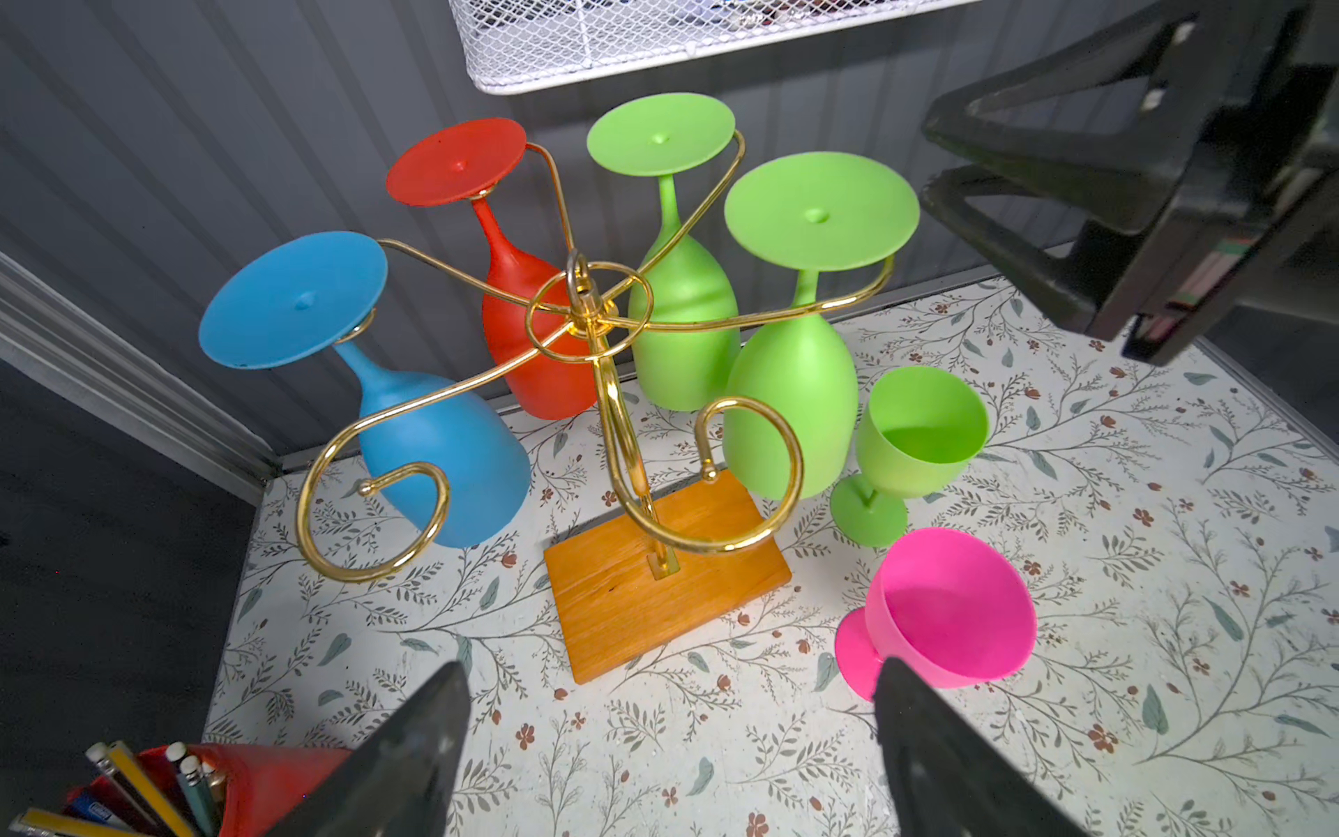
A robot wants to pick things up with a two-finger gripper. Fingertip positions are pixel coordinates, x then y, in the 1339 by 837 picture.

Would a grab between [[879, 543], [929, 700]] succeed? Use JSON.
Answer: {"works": true}

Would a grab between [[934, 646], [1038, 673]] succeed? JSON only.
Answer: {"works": false, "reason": "slips"}

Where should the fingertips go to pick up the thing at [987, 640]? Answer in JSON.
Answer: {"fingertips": [[866, 557], [960, 705]]}

